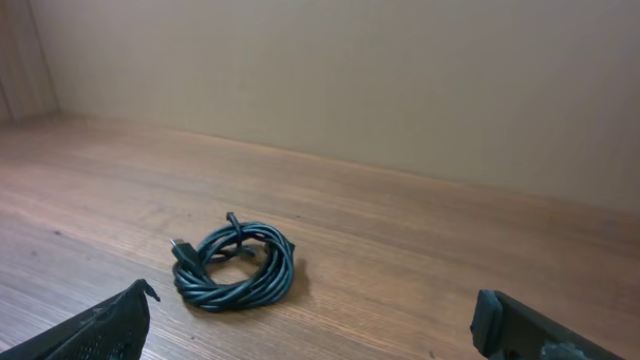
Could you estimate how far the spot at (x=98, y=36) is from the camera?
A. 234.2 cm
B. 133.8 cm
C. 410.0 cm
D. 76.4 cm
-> D.
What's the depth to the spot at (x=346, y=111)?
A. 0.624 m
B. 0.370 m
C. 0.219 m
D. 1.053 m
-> A.
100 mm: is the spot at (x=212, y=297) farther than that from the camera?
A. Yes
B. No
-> A.
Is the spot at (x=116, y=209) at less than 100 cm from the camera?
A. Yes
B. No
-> A.
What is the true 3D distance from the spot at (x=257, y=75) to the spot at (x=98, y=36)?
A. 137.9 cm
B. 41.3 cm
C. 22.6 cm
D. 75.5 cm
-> B.
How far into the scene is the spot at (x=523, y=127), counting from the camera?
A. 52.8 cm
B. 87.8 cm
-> A.
